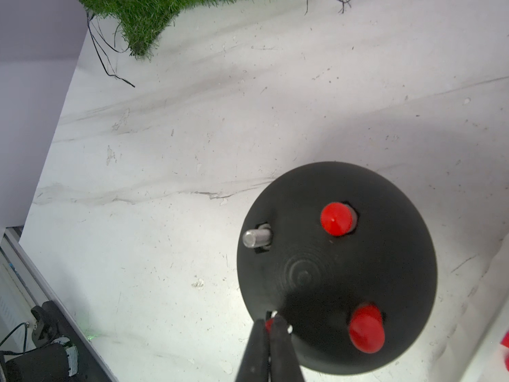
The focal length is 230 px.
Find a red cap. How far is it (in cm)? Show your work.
Position in the image: (365, 328)
Opposite edges: (349, 332), (382, 326)
Size in the image = √((382 - 349)² + (332 - 326)²) = 34 px
Real size ≈ 1.2 cm
Depth = focal length · real size / size in the image = 230 · 1.2 / 34 = 8.1 cm
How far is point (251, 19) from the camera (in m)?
0.267
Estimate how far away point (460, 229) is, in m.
0.175
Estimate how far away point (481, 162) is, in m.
0.173
